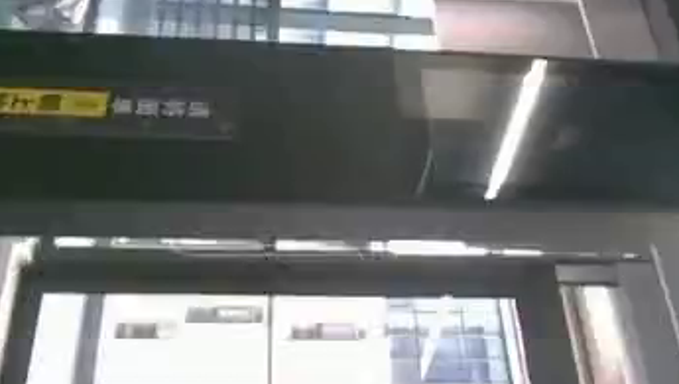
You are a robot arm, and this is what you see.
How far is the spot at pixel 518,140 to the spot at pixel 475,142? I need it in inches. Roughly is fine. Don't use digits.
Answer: one inch
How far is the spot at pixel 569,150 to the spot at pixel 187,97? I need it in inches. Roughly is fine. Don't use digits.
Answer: ten inches
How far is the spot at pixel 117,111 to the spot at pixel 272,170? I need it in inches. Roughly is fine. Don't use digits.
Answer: four inches
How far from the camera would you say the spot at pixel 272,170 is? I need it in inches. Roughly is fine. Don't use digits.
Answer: twenty-one inches
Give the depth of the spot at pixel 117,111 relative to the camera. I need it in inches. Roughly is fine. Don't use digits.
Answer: twenty-two inches
